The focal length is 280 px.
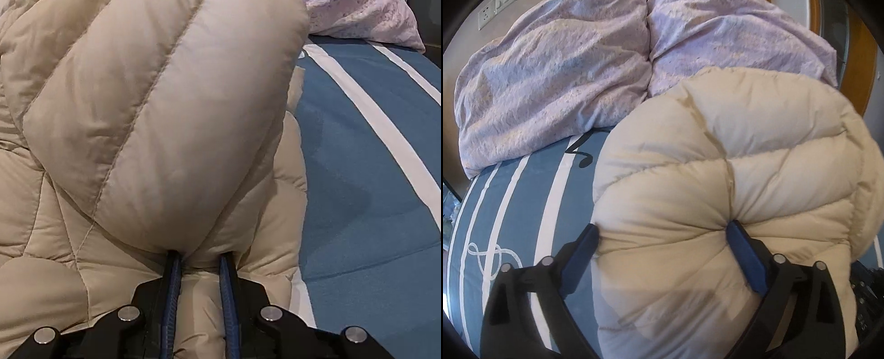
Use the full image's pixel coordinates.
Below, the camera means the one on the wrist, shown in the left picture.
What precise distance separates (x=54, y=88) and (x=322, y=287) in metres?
0.151

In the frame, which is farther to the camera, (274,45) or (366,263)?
(366,263)

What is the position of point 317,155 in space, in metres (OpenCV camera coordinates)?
(0.069, -0.017, 0.187)

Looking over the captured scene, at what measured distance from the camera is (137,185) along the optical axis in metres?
0.088

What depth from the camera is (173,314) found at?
0.263 ft

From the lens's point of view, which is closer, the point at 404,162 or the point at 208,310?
the point at 208,310

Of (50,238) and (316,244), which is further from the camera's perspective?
(316,244)

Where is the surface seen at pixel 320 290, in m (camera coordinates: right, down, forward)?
(0.051, 0.055, 0.126)

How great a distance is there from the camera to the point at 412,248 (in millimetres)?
135

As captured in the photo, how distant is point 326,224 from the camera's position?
151mm

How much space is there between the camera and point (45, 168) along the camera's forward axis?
98mm

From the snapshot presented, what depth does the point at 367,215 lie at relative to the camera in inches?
6.00

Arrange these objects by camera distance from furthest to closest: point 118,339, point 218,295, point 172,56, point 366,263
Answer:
point 366,263 > point 218,295 > point 172,56 > point 118,339

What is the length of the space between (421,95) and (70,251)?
13.82 inches

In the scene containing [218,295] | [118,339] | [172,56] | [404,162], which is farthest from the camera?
[404,162]

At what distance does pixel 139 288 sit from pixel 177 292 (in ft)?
0.046

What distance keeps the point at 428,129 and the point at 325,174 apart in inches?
5.56

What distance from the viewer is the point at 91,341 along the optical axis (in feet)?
0.189

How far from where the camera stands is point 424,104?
0.235 meters

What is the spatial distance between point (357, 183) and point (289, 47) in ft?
0.394

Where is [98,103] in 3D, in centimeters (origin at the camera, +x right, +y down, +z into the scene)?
(-4.1, -2.6, 8.5)

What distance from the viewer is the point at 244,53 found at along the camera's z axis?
7.9 cm

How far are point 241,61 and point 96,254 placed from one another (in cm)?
9.0
